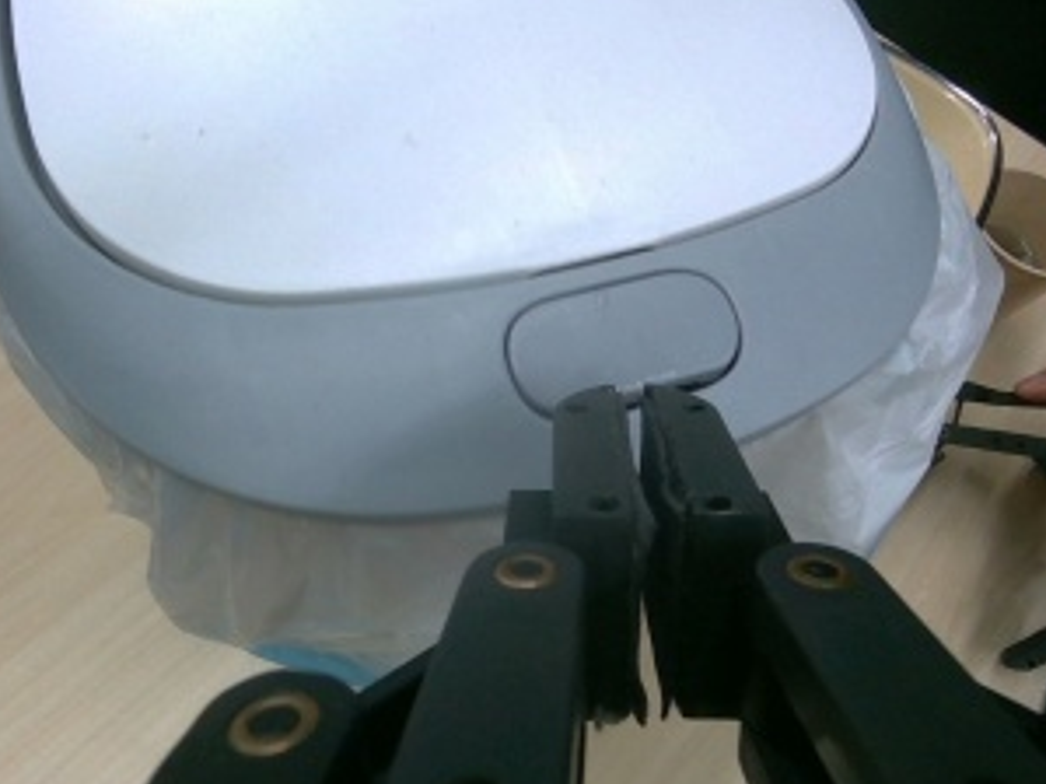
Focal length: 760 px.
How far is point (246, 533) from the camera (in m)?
0.127
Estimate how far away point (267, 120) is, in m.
0.132
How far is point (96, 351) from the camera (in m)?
0.116
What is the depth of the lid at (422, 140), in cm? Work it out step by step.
Real size ~ 15.3 cm
Edge pixels: (33, 140), (862, 140)
Size in pixels = 862 - 33 = 829 px
Depth = focal length * real size / size in pixels = 760 * 15.3 / 829 = 14.0 cm
